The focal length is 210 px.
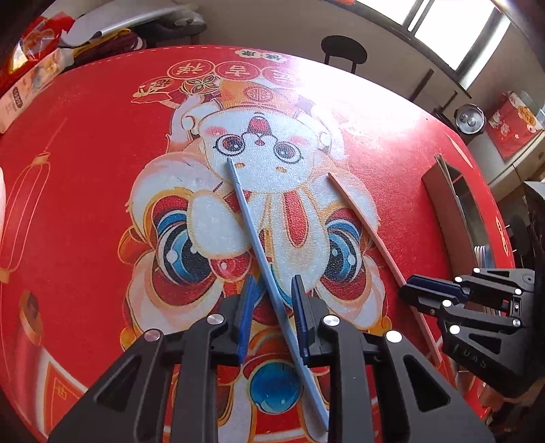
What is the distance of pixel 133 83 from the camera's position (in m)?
0.199

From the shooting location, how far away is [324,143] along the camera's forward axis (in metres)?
0.209

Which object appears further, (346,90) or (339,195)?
(346,90)

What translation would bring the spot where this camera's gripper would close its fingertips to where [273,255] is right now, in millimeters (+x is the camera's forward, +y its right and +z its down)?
(13, 2, -16)

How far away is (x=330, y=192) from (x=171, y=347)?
166 mm

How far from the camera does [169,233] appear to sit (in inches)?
5.22

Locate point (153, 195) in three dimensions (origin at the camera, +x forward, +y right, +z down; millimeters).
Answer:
(141, -89, -24)

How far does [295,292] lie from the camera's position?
0.330 feet

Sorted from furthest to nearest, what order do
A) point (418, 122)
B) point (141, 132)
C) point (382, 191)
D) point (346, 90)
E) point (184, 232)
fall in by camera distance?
point (418, 122) > point (346, 90) > point (382, 191) > point (141, 132) > point (184, 232)

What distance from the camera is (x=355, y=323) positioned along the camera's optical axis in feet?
0.439

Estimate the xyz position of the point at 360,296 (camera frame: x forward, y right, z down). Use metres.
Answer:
(0.144, 0.069, 0.053)

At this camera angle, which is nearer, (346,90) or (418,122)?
(346,90)

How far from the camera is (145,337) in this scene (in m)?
0.063

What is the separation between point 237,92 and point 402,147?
249mm

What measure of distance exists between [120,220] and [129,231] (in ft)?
0.045

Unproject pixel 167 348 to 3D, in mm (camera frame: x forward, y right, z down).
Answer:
(65, -40, 47)

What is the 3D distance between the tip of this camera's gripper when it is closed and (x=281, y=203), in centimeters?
6.3

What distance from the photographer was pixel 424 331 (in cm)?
13.9

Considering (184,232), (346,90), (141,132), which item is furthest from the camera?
(346,90)

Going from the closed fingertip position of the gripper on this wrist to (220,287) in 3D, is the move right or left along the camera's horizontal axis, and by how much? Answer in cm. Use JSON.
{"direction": "left", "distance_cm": 3.1}

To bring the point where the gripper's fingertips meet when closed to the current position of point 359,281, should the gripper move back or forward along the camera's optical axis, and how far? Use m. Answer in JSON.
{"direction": "forward", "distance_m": 0.018}

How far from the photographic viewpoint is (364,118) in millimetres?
265

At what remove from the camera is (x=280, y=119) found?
0.211 meters

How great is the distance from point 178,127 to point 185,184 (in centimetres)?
7.3

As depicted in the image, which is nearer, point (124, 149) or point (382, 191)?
point (124, 149)

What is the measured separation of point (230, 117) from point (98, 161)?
0.465ft

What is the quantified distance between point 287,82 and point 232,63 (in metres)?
0.099
